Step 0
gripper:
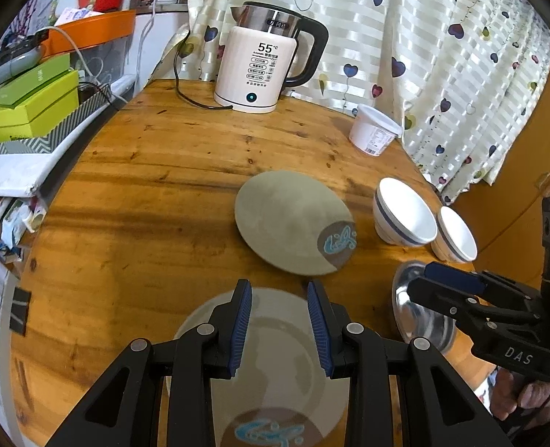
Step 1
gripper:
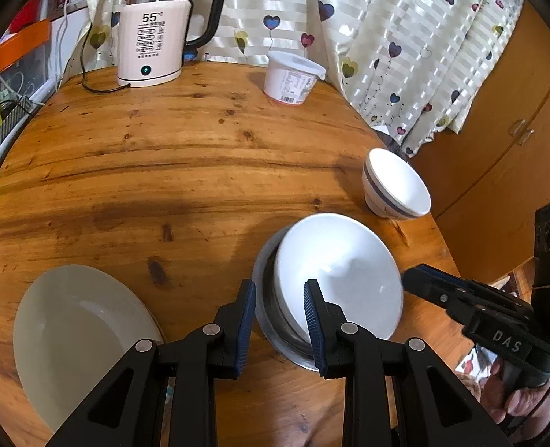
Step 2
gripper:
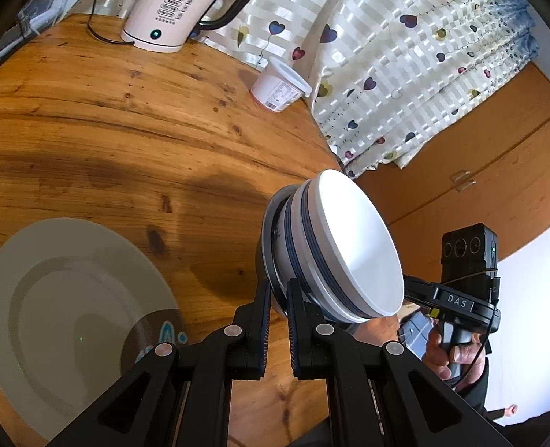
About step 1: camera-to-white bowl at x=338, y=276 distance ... 177 mm
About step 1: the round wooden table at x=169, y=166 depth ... 235 mm
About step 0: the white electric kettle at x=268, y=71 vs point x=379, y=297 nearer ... point x=379, y=297
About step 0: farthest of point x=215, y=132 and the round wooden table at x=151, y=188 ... point x=215, y=132
